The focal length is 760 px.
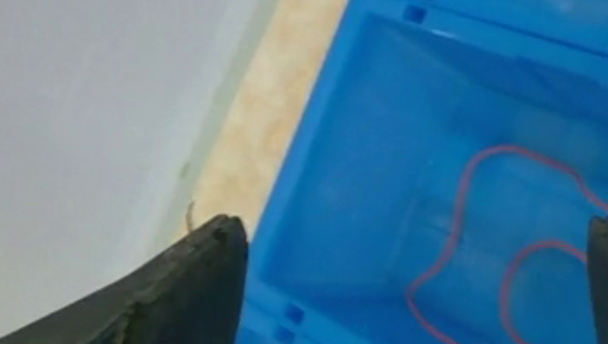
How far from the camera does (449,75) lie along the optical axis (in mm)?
404

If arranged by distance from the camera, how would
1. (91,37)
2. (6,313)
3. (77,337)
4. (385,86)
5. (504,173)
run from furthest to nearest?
(6,313)
(91,37)
(504,173)
(385,86)
(77,337)

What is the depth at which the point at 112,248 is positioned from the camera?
0.562m

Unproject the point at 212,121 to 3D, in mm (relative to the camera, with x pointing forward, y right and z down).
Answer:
(556, -63, -37)

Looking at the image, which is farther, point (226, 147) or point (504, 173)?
point (226, 147)

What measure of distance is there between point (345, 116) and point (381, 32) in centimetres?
4.3

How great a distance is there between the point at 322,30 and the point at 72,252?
22.5cm

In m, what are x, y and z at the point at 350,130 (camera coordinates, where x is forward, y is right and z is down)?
(0.361, 0.023, -0.020)

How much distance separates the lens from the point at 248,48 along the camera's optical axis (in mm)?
546

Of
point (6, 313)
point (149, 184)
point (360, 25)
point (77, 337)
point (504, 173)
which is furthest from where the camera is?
point (149, 184)

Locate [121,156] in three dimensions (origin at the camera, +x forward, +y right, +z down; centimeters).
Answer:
(53.2, -12.0, -1.1)

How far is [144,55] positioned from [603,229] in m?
0.417

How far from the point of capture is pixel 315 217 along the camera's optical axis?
363 mm

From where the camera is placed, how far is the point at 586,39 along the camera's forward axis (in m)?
0.277

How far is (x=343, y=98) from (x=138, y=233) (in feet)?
0.877

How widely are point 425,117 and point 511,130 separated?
48 mm

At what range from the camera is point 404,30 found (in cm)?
34.4

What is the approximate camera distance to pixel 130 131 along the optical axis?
52.9 centimetres

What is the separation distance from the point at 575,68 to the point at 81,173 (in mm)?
343

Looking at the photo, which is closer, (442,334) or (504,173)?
(442,334)

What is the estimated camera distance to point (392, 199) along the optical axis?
40.8cm

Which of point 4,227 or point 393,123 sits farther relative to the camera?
point 4,227

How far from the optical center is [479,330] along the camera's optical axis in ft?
1.301
